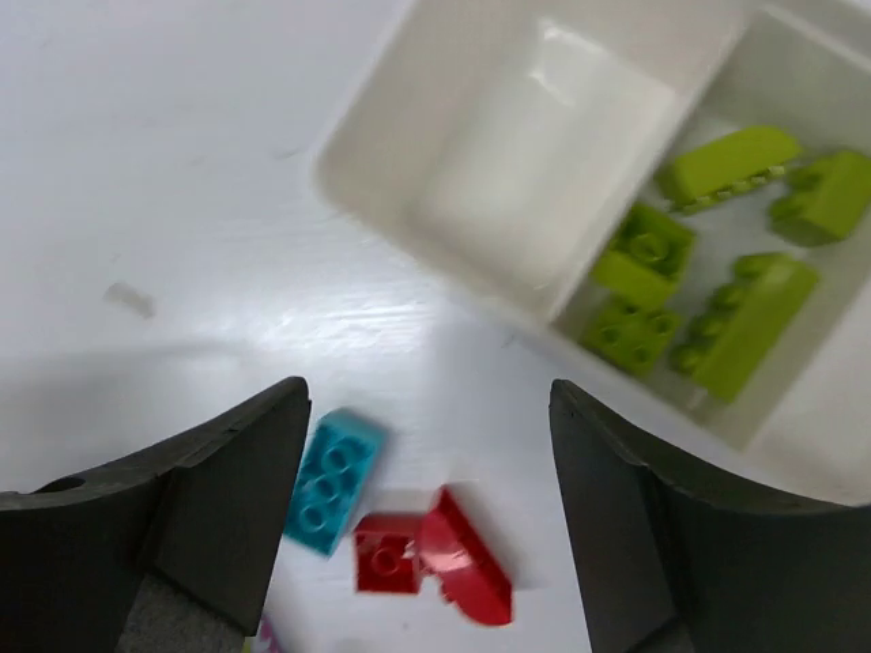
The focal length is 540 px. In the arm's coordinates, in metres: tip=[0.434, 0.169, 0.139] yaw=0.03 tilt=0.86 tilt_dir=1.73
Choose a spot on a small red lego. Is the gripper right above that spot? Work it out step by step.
Small red lego: at (388, 563)
Where the gripper would land: (471, 355)
Gap right in the image ~ -0.038 m
Gap up in the image ~ -0.100 m
Image right, in the arm's axes = (cos(yaw), sin(yaw)) = (cos(0.03), sin(0.03)) = (1.000, 0.030)
Image up, in the arm's axes = (-sin(yaw), cos(yaw)) = (-0.030, 1.000)
Move = gap right * image right + gap up * image up = -0.038 * (1.000, 0.030) + (-0.100) * (-0.030, 1.000) = (-0.035, -0.101) m
Target = tip + move = (0.434, 0.169) + (-0.035, -0.101) = (0.399, 0.068) m
Distance to move = sqrt((-0.035)**2 + (-0.101)**2) = 0.107 m
Lined up (within 0.02 m)? 0.107 >= 0.02, so no
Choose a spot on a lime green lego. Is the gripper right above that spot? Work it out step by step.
Lime green lego: at (749, 313)
Where the gripper would land: (471, 355)
Gap right in the image ~ 0.118 m
Gap up in the image ~ 0.022 m
Image right, in the arm's axes = (cos(yaw), sin(yaw)) = (cos(0.03), sin(0.03)) = (1.000, 0.030)
Image up, in the arm's axes = (-sin(yaw), cos(yaw)) = (-0.030, 1.000)
Move = gap right * image right + gap up * image up = 0.118 * (1.000, 0.030) + 0.022 * (-0.030, 1.000) = (0.117, 0.026) m
Target = tip + move = (0.434, 0.169) + (0.117, 0.026) = (0.551, 0.195) m
Distance to move = sqrt(0.117**2 + 0.026**2) = 0.120 m
Lined up (within 0.02 m)? 0.120 >= 0.02, so no
